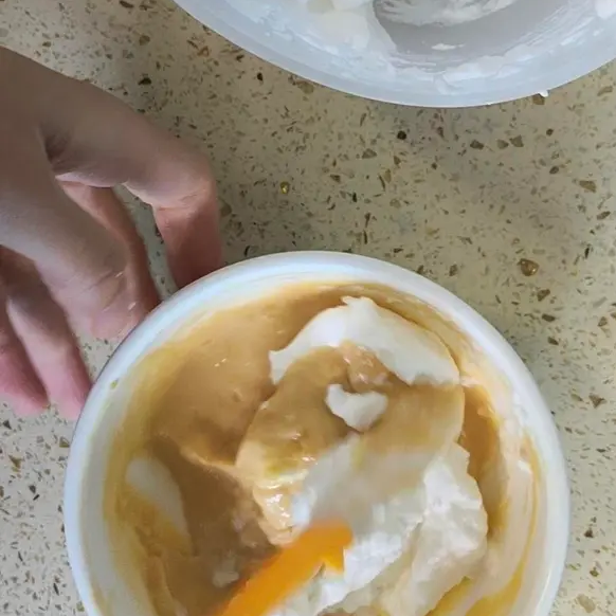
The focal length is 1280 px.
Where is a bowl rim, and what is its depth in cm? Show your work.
Location: (402, 285)
Edge pixels: (119, 348), (563, 568)
Size in pixels = sqrt((563 - 119)**2 + (568 - 348)**2) = 496 px
True size ~ 14.6 cm
Distance from the camera = focal length * true size / size in pixels = 1280 * 14.6 / 496 = 37.7 cm
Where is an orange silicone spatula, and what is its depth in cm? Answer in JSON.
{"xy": [263, 597], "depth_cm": 39.4}
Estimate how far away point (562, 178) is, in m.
0.408
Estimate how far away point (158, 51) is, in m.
0.414
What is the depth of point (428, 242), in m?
0.413
